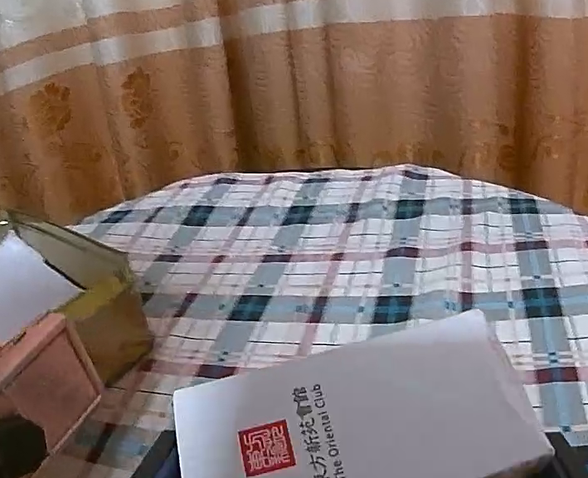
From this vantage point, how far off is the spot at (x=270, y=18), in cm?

55.3cm

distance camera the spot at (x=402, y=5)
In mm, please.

496mm

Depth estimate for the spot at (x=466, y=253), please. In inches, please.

11.6in

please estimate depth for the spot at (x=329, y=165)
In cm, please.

61.4cm

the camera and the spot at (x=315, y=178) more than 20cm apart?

Yes

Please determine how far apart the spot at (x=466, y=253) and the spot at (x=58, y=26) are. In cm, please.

68.8cm

